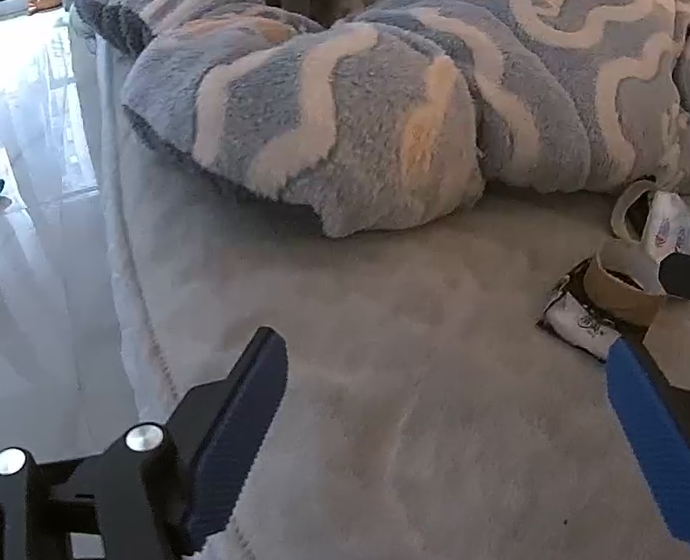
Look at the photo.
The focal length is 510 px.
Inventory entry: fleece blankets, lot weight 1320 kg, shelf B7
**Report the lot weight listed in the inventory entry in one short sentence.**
The listed lot weight is 1320 kg.

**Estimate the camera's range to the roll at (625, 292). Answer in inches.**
~9.4 inches

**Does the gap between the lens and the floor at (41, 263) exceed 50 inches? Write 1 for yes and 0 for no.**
0

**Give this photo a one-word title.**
Bedding

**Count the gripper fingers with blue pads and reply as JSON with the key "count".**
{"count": 2}

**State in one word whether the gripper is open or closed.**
Open

